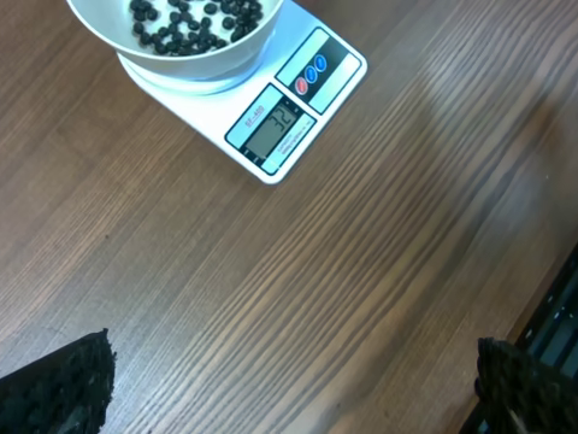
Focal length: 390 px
Judge whether pixel column 148, row 83 lies more than 500 millimetres away from the camera. -> no
At what distance from the camera does pixel column 204, row 42 appear (millimetres)? Digits only. -> 336
What distance is pixel column 565, row 144 from the camera at (millimetres)? Digits only. -> 375
Tell me the distance from the viewpoint to pixel column 499, row 195. In millimetres, please. Digits only. -> 366
How much distance separates the camera from pixel column 577, row 88 (millimetres)? Digits only. -> 384
How far is pixel column 252, row 146 from where the picture was taken (millimetres)? Digits only. -> 344
